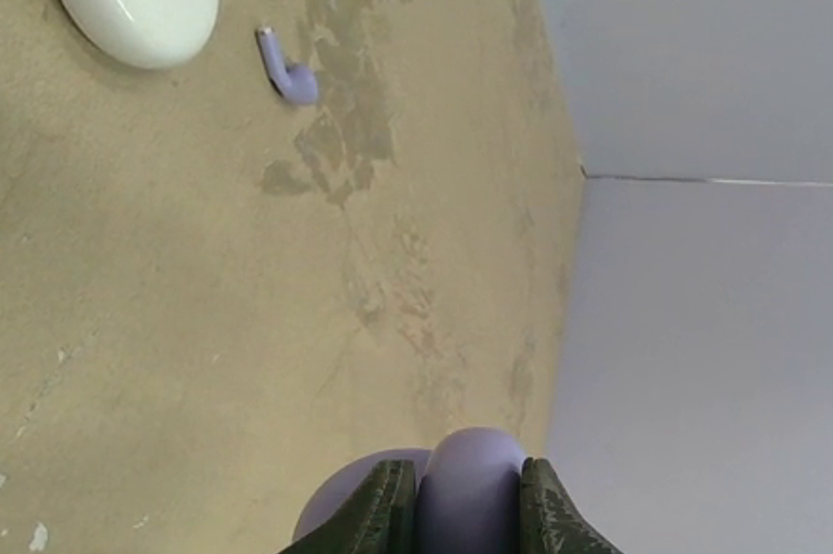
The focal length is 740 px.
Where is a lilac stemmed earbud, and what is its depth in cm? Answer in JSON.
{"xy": [293, 78], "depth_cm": 27.4}
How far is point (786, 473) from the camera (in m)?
0.777
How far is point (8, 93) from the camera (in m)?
0.174
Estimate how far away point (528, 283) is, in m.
0.680
